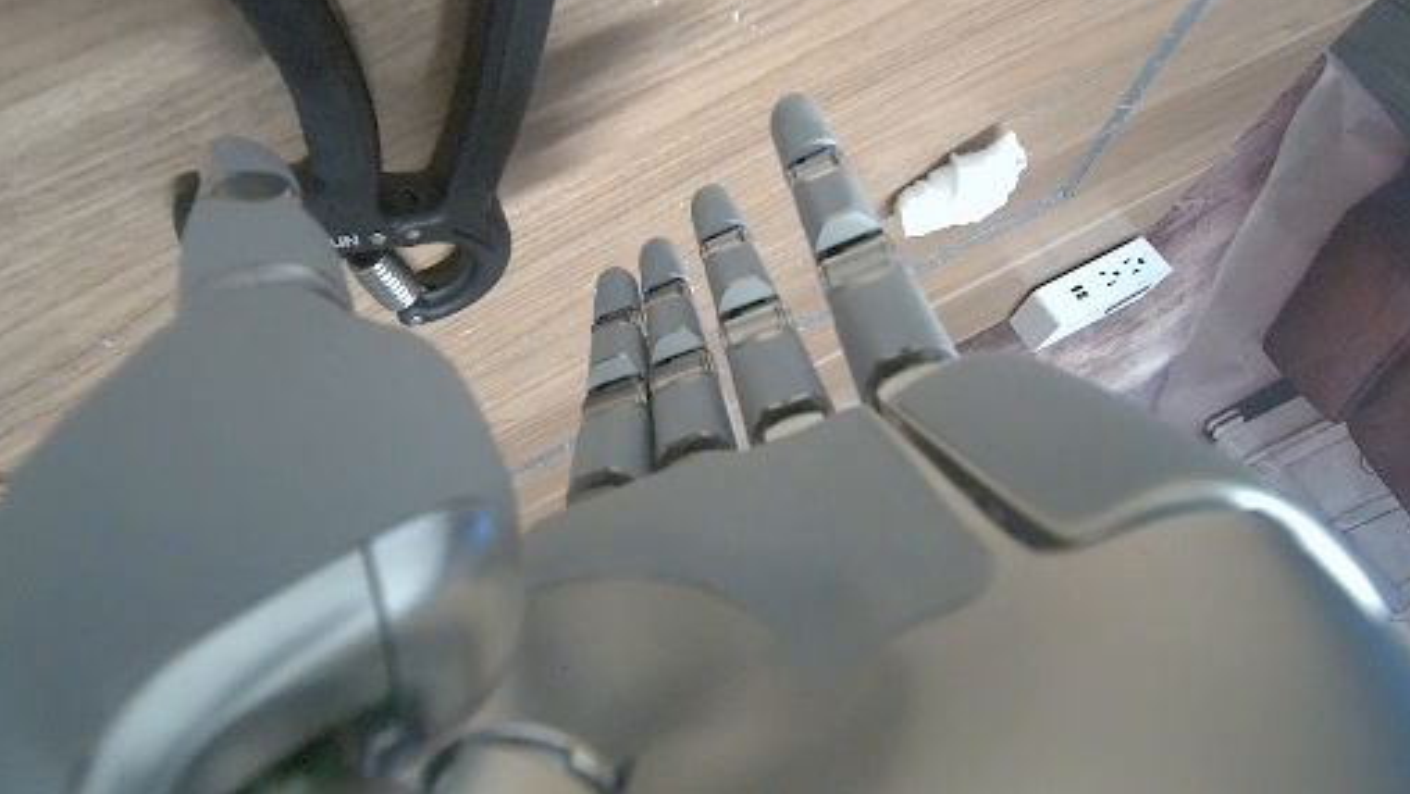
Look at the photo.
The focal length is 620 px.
Question: What would you say the width of the white scrap is? Measure in cm. Roughly is fine.
Answer: 4

Question: Give the 3D distance separating the white scrap near (964,190) and the black V-shaped grip strengthener near (384,212). Measure in cm. Roughly is fine.
Answer: 31

